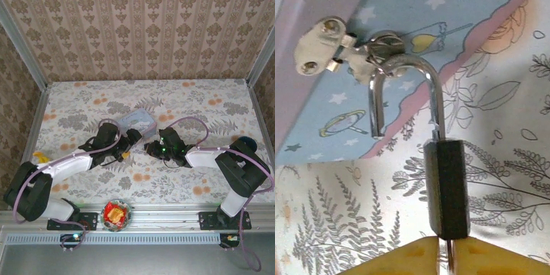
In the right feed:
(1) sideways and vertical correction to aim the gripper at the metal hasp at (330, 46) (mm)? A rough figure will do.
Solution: left: 34 millimetres, up: 59 millimetres
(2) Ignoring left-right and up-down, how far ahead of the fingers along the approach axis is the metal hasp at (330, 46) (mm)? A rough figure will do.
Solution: around 21 millimetres
